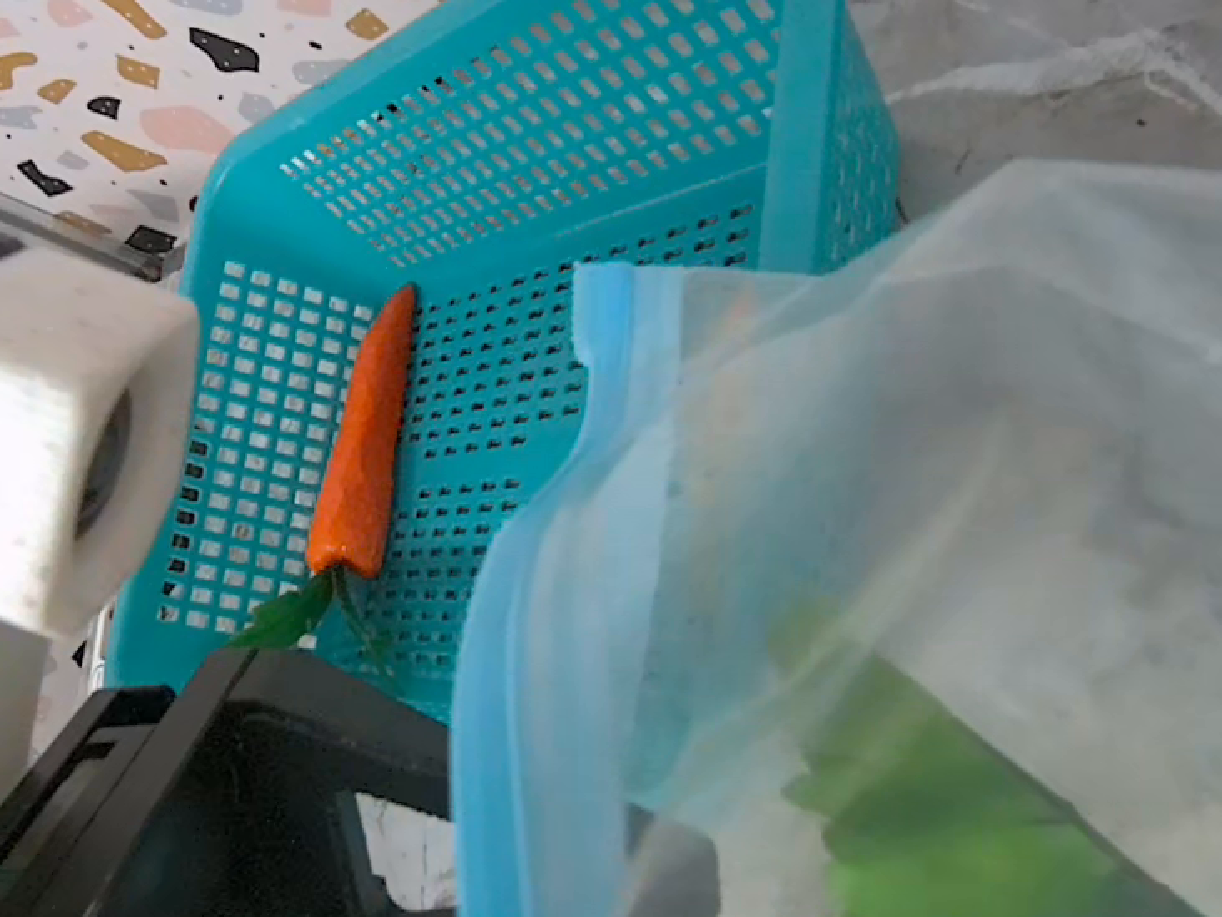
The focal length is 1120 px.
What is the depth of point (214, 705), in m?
0.17
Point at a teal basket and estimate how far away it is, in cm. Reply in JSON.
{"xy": [628, 107], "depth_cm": 41.1}
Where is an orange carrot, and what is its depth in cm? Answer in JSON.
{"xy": [361, 475], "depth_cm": 52.0}
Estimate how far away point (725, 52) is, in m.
0.37
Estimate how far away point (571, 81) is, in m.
0.41
